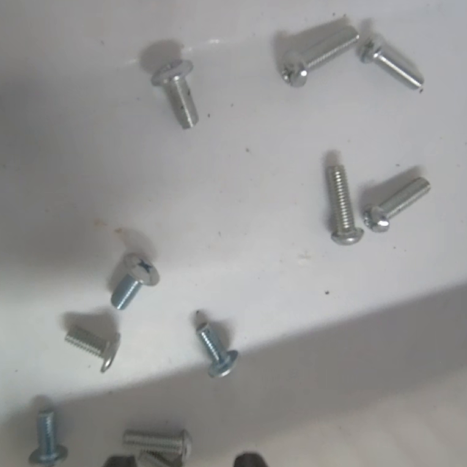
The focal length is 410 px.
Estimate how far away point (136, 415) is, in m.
0.130
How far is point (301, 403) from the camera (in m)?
0.142
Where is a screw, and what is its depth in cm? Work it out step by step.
Location: (296, 62)
Endpoints: (283, 78), (349, 25)
Apparent size = sqrt((349 - 283)**2 + (78 - 25)**2) = 85 px
Actual size ~ 2.1 cm
Depth = focal length * actual size / apparent size = 410 * 2.1 / 85 = 10.1 cm
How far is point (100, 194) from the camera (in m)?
0.110
